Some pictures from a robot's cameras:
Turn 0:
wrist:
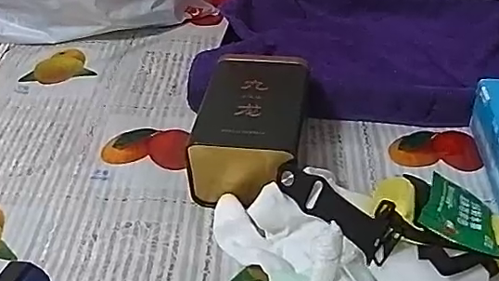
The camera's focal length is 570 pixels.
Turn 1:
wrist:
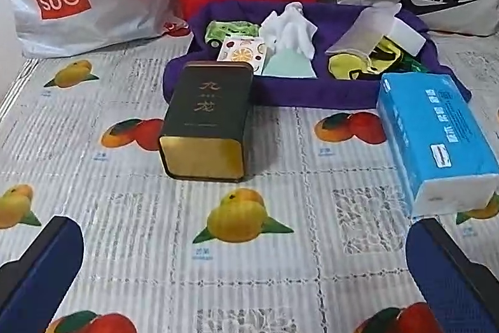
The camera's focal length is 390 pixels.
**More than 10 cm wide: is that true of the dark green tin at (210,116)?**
No

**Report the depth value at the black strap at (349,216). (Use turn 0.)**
It's roughly 36.2 cm from the lens.

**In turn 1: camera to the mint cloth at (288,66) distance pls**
Close to 50.0 cm.

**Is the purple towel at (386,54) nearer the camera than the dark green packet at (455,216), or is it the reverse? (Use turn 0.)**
It's the dark green packet.

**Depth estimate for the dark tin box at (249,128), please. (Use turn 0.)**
Depth: 40.3 cm.

